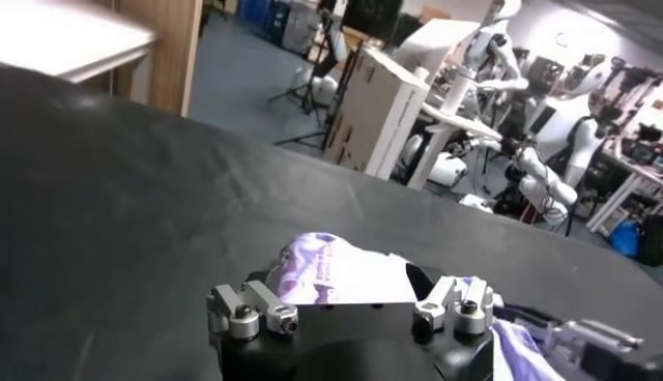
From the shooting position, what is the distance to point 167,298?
268 mm

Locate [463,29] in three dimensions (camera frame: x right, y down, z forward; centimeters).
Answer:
(87.4, -107.6, 224.5)

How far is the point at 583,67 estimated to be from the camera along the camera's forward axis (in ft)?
5.650

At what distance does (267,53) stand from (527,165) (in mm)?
4359

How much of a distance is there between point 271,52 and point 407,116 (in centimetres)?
448.3

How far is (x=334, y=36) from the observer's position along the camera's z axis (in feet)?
11.420

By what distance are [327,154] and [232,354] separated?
1.873m

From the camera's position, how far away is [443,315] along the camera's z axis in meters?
0.162

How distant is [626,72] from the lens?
2.063 metres

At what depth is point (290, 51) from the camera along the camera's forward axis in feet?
19.171

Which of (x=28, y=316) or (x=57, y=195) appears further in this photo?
(x=57, y=195)

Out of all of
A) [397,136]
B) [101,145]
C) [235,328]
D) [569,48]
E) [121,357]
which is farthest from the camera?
[569,48]

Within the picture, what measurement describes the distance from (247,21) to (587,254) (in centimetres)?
704.1

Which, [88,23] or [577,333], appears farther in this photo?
[88,23]

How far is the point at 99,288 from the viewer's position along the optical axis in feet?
0.835

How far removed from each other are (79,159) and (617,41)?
7656 millimetres

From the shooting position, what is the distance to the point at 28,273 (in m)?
0.245

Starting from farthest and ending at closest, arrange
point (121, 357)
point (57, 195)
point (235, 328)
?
point (57, 195) → point (121, 357) → point (235, 328)

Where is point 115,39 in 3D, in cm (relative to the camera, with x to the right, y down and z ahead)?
(-49.9, -35.0, 77.8)

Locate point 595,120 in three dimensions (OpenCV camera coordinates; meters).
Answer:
(1.273, -0.344, 1.631)

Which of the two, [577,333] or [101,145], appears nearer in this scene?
[577,333]

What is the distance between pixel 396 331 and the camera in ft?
0.503

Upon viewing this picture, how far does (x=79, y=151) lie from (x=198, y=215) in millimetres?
158
